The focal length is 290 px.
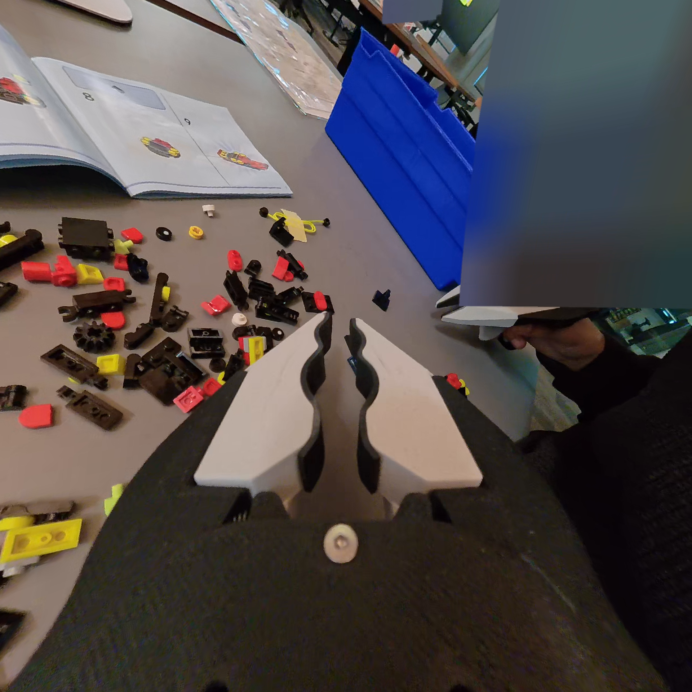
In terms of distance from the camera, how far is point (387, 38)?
2117 millimetres

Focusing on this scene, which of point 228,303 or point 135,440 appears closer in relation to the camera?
point 135,440

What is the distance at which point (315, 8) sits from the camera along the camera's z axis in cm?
382.5

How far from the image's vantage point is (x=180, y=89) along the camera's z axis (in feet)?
0.804

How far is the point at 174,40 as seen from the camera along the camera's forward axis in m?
0.276

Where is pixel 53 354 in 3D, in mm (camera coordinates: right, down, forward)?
(-112, 3, 112)

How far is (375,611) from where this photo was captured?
0.043 metres

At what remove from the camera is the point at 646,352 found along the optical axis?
422.3cm

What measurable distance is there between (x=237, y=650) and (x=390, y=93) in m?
0.421

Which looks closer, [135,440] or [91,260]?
[135,440]

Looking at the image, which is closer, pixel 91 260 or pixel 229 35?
pixel 91 260

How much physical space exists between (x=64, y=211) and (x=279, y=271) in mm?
112

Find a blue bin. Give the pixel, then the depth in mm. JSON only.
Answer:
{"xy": [404, 157], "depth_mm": 328}

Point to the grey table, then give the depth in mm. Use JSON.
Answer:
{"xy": [374, 243], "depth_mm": 320}

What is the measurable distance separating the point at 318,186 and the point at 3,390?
0.954 feet

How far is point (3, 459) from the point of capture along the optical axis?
9.6cm

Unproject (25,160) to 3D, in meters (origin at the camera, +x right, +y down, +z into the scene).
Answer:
(-0.136, -0.079, 0.124)

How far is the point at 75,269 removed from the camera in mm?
127

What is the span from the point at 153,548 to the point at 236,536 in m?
0.016

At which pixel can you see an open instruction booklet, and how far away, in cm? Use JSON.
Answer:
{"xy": [150, 131], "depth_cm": 19.8}
